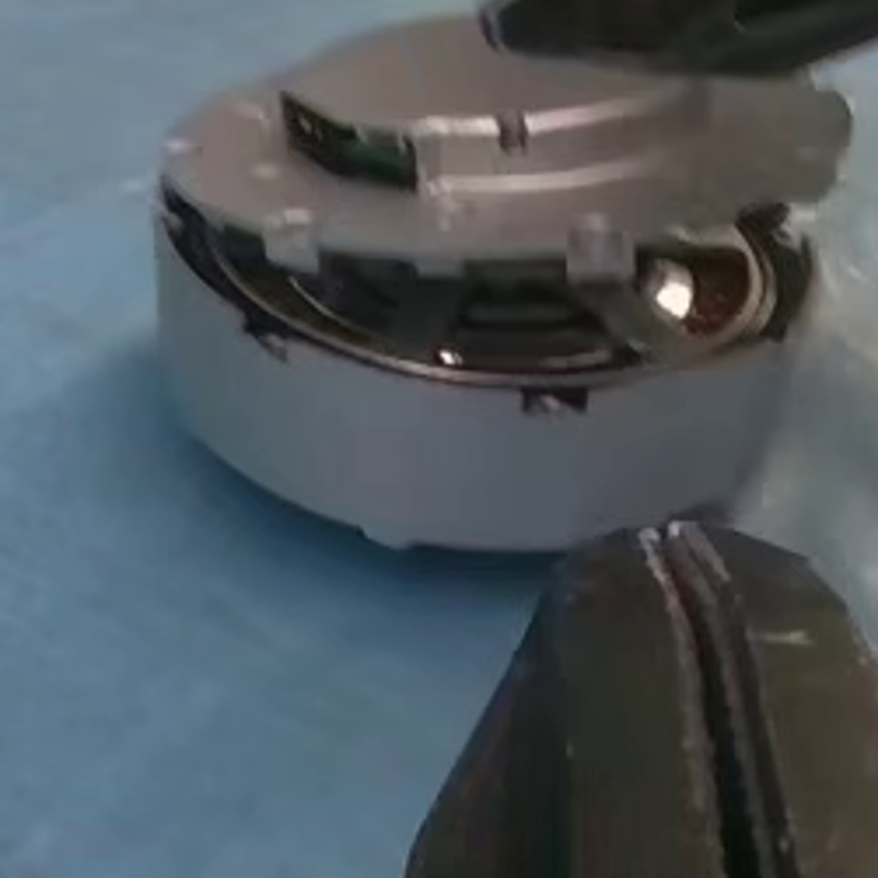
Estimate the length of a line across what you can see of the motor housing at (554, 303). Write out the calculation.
Real span ≈ 8.0 cm
Edges: (154, 229), (790, 348)
Apparent span = √((790 − 154)² + (348 − 229)²) = 647 px
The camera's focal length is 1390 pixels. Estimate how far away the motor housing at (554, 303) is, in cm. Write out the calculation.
Depth = focal length × real span ÷ apparent span = 1390 × 8.0 ÷ 647 = 17.2 cm
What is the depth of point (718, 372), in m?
0.165
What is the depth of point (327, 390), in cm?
16.0
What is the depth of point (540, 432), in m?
0.160
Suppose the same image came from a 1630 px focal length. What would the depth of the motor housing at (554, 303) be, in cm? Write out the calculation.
Depth = focal length × real span ÷ apparent span = 1630 × 8.0 ÷ 647 = 20.2 cm
